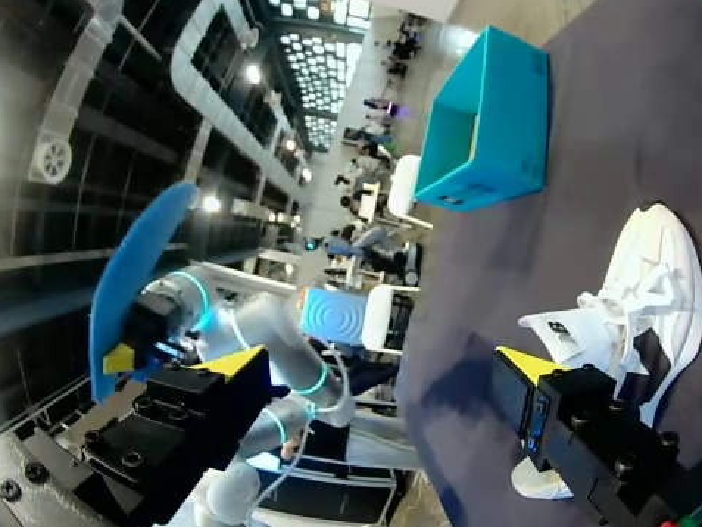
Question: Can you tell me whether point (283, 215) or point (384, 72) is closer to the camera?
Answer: point (384, 72)

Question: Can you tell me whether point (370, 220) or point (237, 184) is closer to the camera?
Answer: point (370, 220)

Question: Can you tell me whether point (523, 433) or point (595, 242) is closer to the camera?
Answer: point (523, 433)

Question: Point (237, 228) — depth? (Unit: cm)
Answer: 700

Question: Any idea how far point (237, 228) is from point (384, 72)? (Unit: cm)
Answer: 496

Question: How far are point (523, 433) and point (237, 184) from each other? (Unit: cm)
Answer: 743

